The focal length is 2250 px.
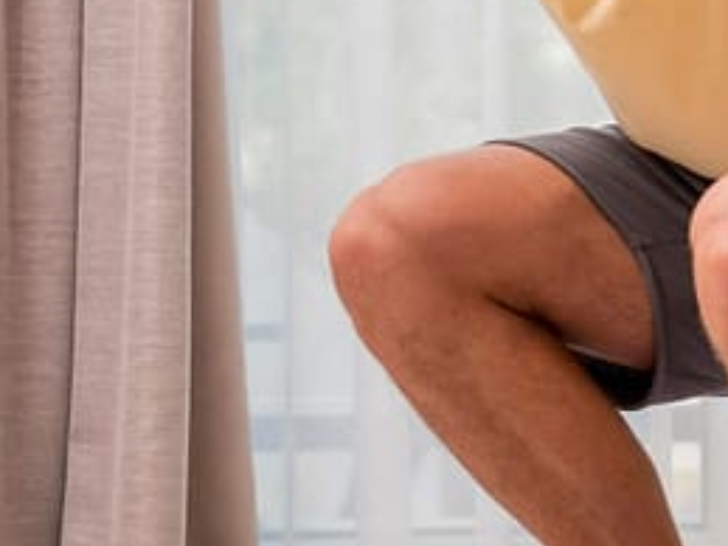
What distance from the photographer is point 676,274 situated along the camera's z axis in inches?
65.9

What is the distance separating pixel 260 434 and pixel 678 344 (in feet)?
3.45

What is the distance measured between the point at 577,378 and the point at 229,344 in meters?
0.88

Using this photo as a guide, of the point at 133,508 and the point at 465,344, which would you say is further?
the point at 133,508

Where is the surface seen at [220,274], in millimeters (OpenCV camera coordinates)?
(-158, 2, 2486)

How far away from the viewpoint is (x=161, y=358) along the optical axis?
7.78ft

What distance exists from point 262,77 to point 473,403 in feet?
3.36

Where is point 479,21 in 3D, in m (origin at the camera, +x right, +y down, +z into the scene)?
(0.13, -0.29, 2.56)

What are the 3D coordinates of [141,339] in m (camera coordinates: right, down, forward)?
(-0.23, 0.07, 2.37)

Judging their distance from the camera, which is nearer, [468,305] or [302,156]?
[468,305]

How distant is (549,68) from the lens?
2570 mm

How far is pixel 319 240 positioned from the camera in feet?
8.55

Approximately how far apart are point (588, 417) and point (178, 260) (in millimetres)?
818

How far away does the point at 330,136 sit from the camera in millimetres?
2615

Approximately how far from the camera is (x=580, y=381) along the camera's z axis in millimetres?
1675

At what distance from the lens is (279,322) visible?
2.64m

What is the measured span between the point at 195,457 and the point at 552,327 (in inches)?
35.0

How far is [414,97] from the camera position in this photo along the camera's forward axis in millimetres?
2586

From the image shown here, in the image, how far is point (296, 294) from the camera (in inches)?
103

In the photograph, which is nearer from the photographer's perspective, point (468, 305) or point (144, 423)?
point (468, 305)

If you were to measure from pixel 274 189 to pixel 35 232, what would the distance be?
1.04ft
